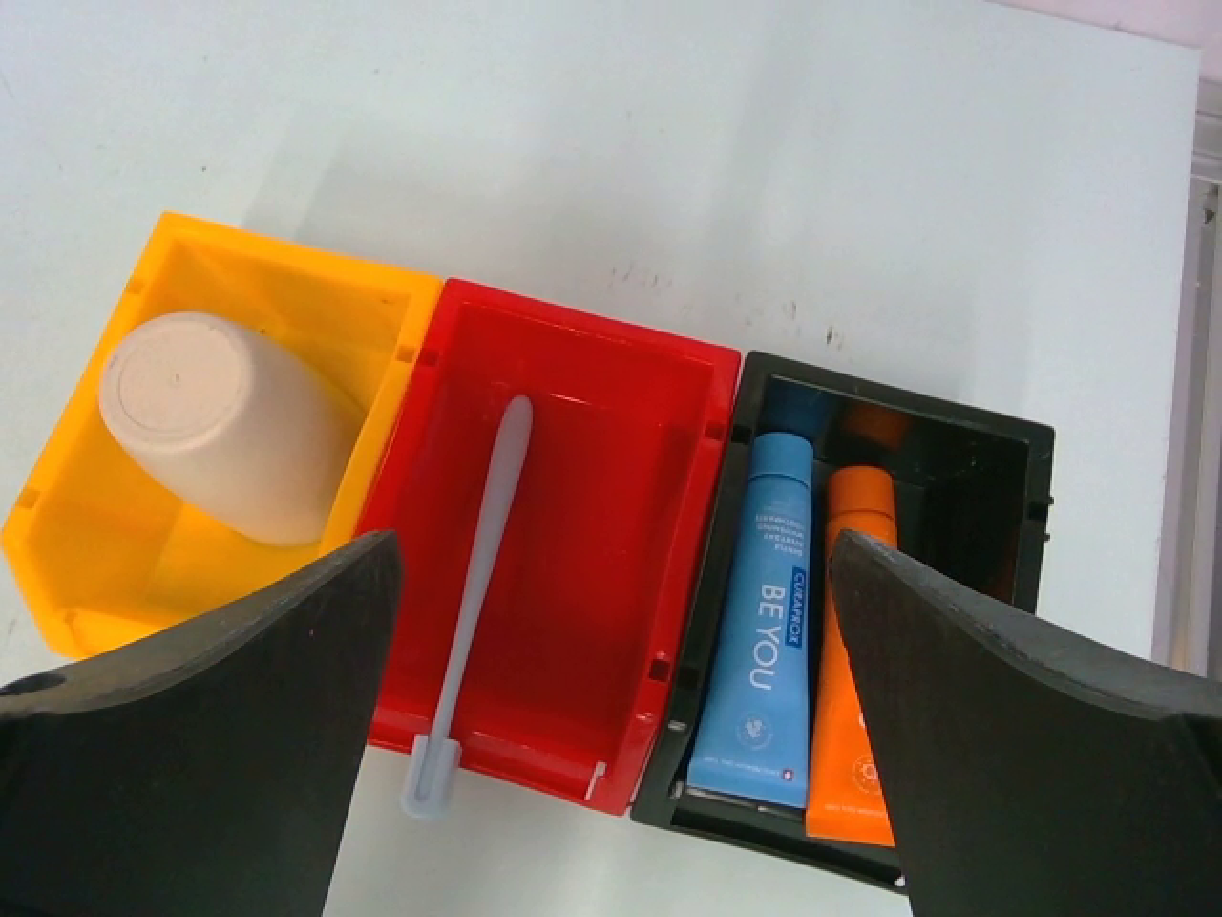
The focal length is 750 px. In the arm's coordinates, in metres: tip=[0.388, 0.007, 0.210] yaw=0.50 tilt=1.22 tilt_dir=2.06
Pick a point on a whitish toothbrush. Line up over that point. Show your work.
Whitish toothbrush: at (478, 574)
Spot straight below the gripper: (608, 642)
Offset right in the picture ≈ -0.054 m
Offset up in the picture ≈ 0.025 m
Picture right, in the arm's axes = (cos(yaw), sin(yaw)) = (cos(0.50), sin(0.50)) = (0.878, 0.479)
Picture up, in the arm's axes = (-sin(yaw), cos(yaw)) = (-0.479, 0.878)
Move = offset right · picture right + offset up · picture up = -0.054 · (0.878, 0.479) + 0.025 · (-0.479, 0.878) = (-0.059, -0.004) m
New position = tip + move = (0.388, 0.007) + (-0.059, -0.004) = (0.329, 0.003) m
Length of the move = √((-0.059)² + (-0.004)²) = 0.059 m
Lined up to begin with (within 0.02 m)? 0.059 ≥ 0.02, so no
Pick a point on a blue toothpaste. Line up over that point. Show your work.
Blue toothpaste: at (764, 631)
Spot straight below the gripper: (608, 642)
Offset right in the picture ≈ 0.060 m
Offset up in the picture ≈ 0.000 m
Picture right, in the arm's axes = (cos(yaw), sin(yaw)) = (cos(0.50), sin(0.50)) = (0.878, 0.479)
Picture up, in the arm's axes = (-sin(yaw), cos(yaw)) = (-0.479, 0.878)
Move = offset right · picture right + offset up · picture up = 0.060 · (0.878, 0.479) + 0.000 · (-0.479, 0.878) = (0.053, 0.029) m
New position = tip + move = (0.388, 0.007) + (0.053, 0.029) = (0.441, 0.036) m
Length of the move = √(0.053² + 0.029²) = 0.060 m
Lined up to begin with (within 0.02 m)? 0.060 ≥ 0.02, so no
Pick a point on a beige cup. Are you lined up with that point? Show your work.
Beige cup: at (220, 421)
Spot straight below the gripper: (608, 642)
Offset right in the picture ≈ -0.131 m
Offset up in the picture ≈ 0.061 m
Picture right, in the arm's axes = (cos(yaw), sin(yaw)) = (cos(0.50), sin(0.50)) = (0.878, 0.479)
Picture up, in the arm's axes = (-sin(yaw), cos(yaw)) = (-0.479, 0.878)
Move = offset right · picture right + offset up · picture up = -0.131 · (0.878, 0.479) + 0.061 · (-0.479, 0.878) = (-0.144, -0.009) m
New position = tip + move = (0.388, 0.007) + (-0.144, -0.009) = (0.244, -0.002) m
Length of the move = √((-0.144)² + (-0.009)²) = 0.144 m
Lined up (within 0.02 m)? 0.144 ≥ 0.02, so no
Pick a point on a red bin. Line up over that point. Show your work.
Red bin: at (611, 363)
Spot straight below the gripper: (608, 642)
Offset right in the picture ≈ 0.001 m
Offset up in the picture ≈ 0.108 m
Picture right, in the arm's axes = (cos(yaw), sin(yaw)) = (cos(0.50), sin(0.50)) = (0.878, 0.479)
Picture up, in the arm's axes = (-sin(yaw), cos(yaw)) = (-0.479, 0.878)
Move = offset right · picture right + offset up · picture up = 0.001 · (0.878, 0.479) + 0.108 · (-0.479, 0.878) = (-0.051, 0.095) m
New position = tip + move = (0.388, 0.007) + (-0.051, 0.095) = (0.337, 0.102) m
Length of the move = √((-0.051)² + 0.095²) = 0.108 m
Lined up to begin with (within 0.02 m)? 0.108 ≥ 0.02, so no
